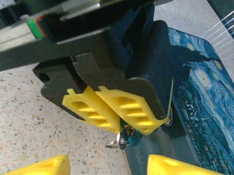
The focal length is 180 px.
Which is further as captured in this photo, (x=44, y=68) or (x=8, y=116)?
(x=8, y=116)

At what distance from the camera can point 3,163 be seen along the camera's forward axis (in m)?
0.125

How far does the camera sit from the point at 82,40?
57 mm

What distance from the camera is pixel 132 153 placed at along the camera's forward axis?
16.7cm

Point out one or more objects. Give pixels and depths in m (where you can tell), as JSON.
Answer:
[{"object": "padlock", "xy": [127, 133], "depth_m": 0.112}, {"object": "small ring", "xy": [114, 144]}]

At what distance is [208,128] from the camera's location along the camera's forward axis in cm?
14.6

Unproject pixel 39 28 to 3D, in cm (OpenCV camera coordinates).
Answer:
(-2.6, -2.0, 6.0)

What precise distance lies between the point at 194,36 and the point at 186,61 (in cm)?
5.6

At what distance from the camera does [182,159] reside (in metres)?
0.125

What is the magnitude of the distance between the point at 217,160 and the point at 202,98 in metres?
0.055

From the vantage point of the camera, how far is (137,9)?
7.4 centimetres

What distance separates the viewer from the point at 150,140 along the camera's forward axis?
148 millimetres

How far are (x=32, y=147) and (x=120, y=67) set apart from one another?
0.121 metres

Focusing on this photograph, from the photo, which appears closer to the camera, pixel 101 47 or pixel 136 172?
pixel 101 47

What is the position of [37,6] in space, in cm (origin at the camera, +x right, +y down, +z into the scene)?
(-2.7, -2.8, 6.1)

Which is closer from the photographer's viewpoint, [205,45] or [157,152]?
[157,152]

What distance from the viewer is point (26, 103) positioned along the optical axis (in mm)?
156

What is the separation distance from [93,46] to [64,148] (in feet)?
0.407
